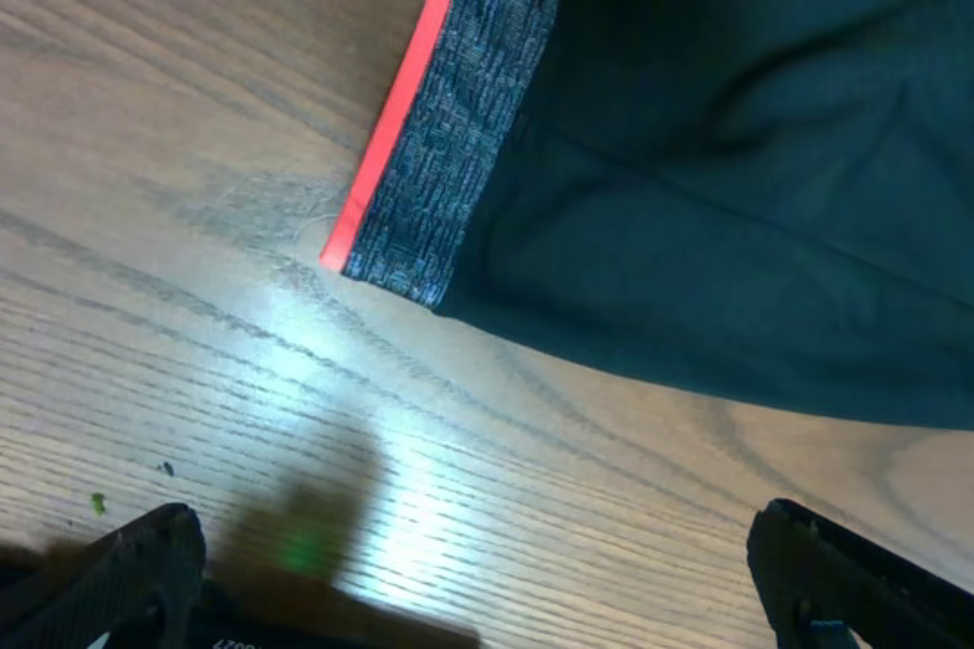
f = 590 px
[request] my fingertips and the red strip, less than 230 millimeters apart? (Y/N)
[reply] Y
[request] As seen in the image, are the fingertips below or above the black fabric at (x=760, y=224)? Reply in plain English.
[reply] The fingertips appear below the black fabric at (x=760, y=224) in the image.
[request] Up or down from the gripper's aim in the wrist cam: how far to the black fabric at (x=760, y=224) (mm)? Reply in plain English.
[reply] Nudge it 4 millimeters up.
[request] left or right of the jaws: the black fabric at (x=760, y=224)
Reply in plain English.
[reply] Right.
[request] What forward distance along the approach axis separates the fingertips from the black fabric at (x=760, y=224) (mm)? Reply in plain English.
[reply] 163 millimeters more.
